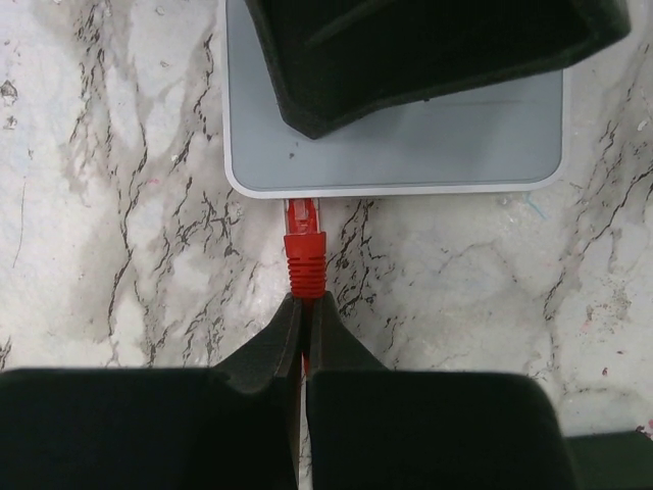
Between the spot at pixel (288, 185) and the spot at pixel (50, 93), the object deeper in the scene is the spot at pixel (50, 93).
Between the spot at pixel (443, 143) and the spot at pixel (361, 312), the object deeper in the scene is the spot at pixel (361, 312).
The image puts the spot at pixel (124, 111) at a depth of 15 cm.
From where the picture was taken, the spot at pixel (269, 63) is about 9 cm away.
